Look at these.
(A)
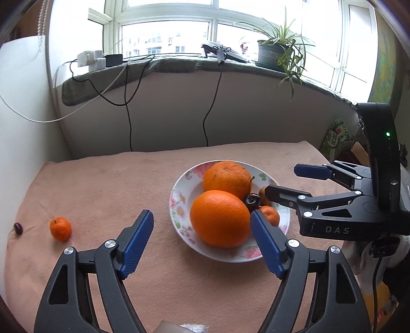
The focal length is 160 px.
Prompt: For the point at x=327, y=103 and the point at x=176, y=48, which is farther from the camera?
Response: point at x=176, y=48

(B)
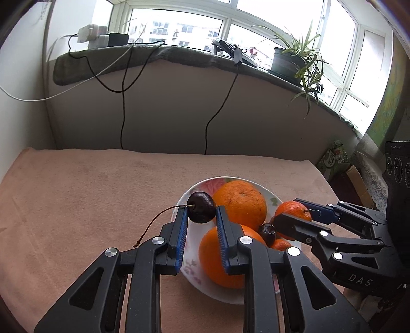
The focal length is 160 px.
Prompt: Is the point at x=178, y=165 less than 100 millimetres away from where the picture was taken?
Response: Nope

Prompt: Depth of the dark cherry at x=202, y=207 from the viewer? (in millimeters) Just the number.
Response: 116

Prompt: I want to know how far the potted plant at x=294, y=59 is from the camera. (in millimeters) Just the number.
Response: 339

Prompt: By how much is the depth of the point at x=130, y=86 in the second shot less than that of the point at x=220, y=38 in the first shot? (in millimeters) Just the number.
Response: 592

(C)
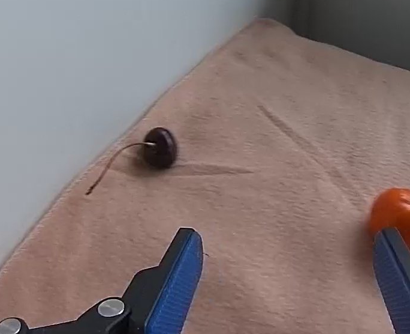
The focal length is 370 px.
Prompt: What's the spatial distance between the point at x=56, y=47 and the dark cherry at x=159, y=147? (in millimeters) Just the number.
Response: 92

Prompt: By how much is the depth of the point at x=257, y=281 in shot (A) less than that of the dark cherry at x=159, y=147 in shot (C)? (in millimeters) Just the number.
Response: 76

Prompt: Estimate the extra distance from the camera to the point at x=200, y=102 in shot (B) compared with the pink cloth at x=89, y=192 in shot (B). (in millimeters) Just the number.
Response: 179

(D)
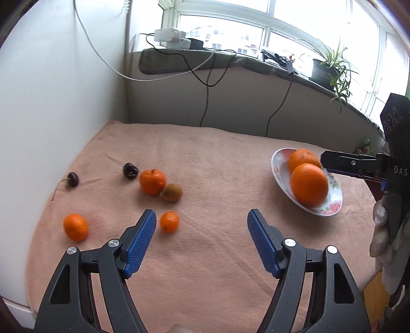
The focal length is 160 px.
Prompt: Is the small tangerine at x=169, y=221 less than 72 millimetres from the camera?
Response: Nope

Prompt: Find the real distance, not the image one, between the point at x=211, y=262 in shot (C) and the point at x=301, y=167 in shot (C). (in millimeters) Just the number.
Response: 91

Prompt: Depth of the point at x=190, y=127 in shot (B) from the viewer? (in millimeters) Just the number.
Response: 409

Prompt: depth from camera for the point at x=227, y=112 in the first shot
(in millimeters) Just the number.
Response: 458

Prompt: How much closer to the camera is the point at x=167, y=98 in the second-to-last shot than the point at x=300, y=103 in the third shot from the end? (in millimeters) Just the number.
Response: 155

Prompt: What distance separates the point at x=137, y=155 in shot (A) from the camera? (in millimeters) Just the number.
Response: 327

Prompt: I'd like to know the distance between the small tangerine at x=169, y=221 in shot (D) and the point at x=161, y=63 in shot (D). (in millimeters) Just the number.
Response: 438

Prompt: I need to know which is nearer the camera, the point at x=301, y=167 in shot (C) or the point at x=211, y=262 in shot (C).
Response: point at x=211, y=262 in shot (C)

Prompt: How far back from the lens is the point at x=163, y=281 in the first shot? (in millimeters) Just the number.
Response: 151

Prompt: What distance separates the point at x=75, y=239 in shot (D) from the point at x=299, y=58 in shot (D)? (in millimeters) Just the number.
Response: 1518

